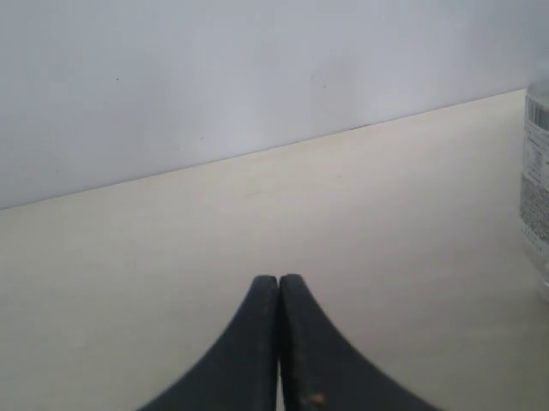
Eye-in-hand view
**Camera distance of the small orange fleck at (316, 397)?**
approximately 6.3 centimetres

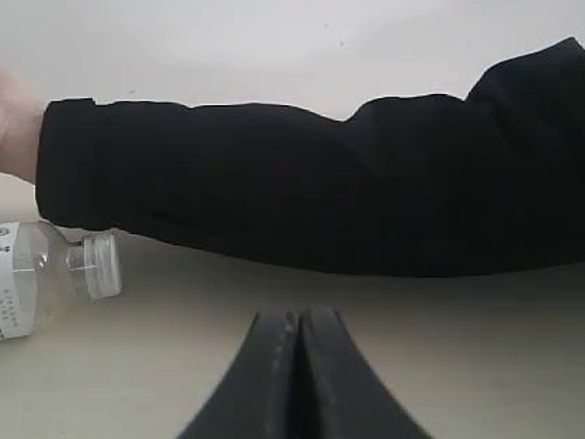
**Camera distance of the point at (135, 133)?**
approximately 39.9 centimetres

